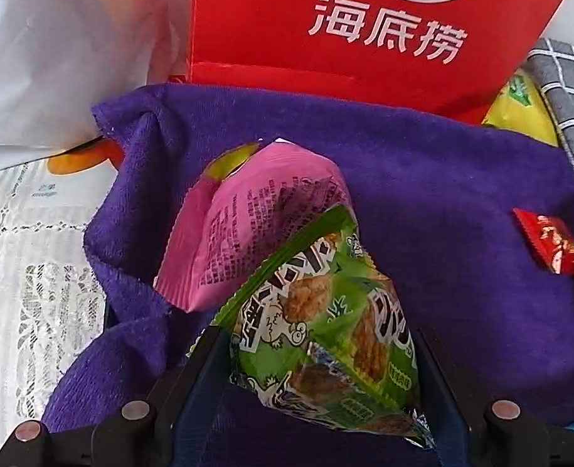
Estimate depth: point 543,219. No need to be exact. Point 543,219 has a depth from the camera of 23 centimetres.
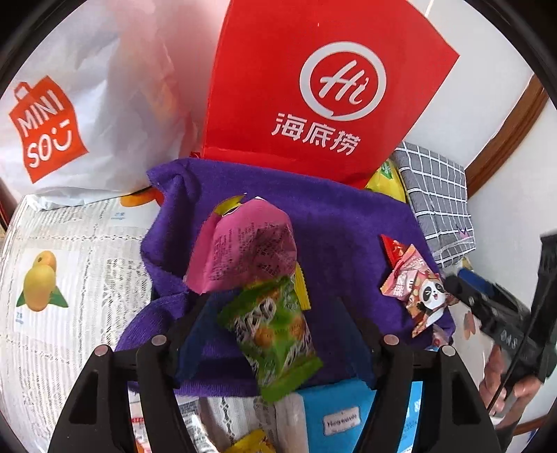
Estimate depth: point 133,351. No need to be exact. Point 133,351 has a depth from the camera of 7 centimetres.
